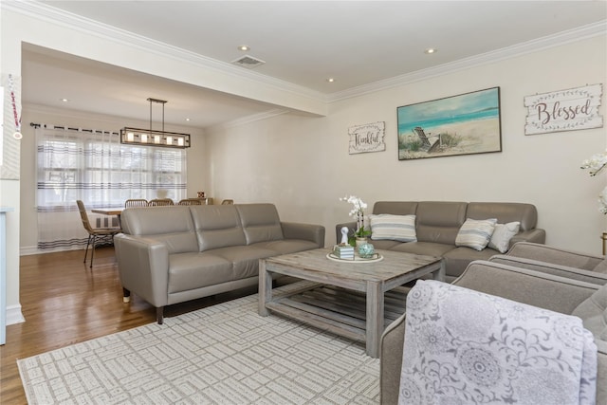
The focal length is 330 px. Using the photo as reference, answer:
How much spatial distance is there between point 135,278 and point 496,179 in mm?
3819

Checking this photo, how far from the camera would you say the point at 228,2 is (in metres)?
2.64

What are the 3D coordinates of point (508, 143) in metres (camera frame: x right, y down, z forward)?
(2.24, -0.64, 3.57)

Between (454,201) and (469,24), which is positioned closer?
(469,24)

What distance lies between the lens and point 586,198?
3.13 m

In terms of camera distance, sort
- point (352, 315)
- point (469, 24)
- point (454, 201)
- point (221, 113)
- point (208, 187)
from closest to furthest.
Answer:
1. point (352, 315)
2. point (469, 24)
3. point (454, 201)
4. point (221, 113)
5. point (208, 187)

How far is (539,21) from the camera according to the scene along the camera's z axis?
2965mm

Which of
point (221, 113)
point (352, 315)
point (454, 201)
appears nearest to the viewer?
point (352, 315)

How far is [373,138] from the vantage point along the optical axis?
4.70 meters

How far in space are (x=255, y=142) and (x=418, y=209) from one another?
3719 mm

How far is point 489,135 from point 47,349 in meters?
4.42

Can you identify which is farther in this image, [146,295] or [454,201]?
[454,201]

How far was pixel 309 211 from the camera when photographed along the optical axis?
557 cm

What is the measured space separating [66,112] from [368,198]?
5623mm

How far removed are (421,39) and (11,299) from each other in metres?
4.30

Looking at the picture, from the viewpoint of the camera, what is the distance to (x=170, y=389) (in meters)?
1.74

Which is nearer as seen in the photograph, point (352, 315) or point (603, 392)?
point (603, 392)

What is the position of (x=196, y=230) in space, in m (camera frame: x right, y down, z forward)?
(-1.14, 0.30, 3.51)

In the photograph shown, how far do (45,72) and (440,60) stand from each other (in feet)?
15.9

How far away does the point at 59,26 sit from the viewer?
2.78 metres

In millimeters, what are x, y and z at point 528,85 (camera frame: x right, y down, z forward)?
(2363, -1224, 3439)

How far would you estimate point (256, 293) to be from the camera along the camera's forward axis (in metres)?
3.43

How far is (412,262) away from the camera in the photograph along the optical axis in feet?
8.50
